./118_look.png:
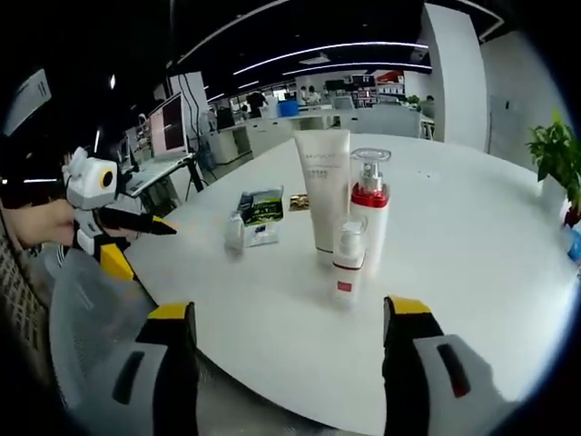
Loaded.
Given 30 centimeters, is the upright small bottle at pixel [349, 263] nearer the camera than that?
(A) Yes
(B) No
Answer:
(A)
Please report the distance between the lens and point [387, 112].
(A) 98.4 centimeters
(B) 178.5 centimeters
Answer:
(A)
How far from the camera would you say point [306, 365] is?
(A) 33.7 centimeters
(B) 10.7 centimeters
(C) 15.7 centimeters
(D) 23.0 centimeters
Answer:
(C)
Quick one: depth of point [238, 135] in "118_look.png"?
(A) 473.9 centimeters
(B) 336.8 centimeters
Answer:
(B)
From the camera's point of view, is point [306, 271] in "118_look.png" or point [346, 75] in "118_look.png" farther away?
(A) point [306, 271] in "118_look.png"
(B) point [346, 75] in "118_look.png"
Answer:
(B)
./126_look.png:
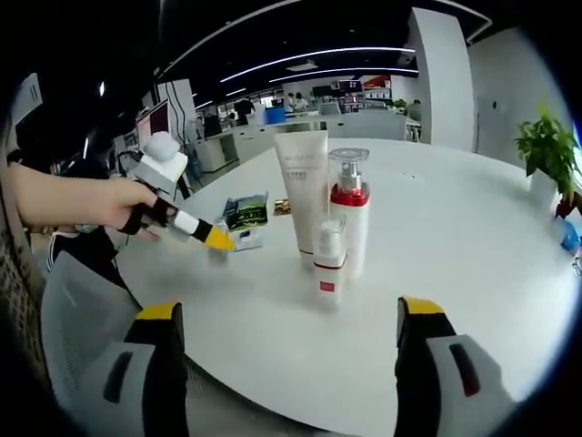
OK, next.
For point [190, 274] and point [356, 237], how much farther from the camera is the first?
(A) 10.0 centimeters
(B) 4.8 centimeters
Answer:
(A)
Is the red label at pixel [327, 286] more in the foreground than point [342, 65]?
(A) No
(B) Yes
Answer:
(B)
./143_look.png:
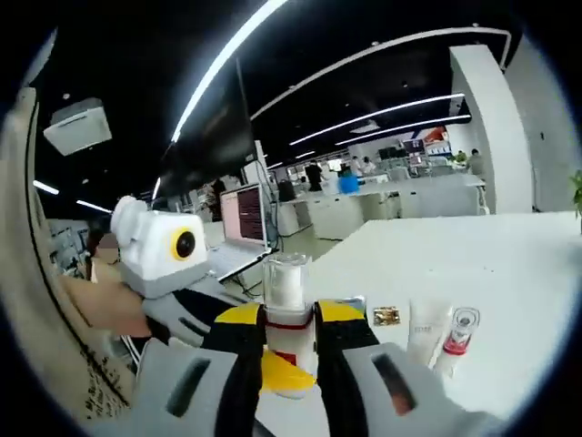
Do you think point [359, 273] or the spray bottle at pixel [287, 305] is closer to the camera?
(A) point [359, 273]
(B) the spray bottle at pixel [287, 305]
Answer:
(B)
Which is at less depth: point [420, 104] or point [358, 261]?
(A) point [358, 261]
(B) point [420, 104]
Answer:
(A)
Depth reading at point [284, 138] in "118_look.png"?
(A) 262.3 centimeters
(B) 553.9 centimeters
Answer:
(A)
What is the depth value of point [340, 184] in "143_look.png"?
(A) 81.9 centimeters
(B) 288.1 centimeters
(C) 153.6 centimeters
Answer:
(B)
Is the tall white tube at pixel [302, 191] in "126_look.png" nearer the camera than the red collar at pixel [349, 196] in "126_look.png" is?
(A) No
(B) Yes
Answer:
(A)
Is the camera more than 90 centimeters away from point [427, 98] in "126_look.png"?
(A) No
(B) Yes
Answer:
(B)
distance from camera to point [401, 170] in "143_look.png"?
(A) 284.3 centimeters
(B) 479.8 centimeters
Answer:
(A)
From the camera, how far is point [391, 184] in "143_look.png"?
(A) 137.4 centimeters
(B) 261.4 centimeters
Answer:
(B)
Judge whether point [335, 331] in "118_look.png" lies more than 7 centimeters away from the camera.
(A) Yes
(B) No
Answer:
(A)
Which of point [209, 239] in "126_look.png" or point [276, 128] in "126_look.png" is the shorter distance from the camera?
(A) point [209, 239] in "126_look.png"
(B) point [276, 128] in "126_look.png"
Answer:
(A)
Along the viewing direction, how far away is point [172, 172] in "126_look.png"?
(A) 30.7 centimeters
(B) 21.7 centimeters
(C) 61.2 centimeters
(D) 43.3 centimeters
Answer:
(B)
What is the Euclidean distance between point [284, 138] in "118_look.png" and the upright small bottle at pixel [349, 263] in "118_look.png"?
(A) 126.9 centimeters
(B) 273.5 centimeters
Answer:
(B)
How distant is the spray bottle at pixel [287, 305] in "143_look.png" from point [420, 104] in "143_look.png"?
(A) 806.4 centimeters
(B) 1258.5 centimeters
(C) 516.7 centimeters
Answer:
(C)
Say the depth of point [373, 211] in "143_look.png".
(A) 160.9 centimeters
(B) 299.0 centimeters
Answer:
(B)
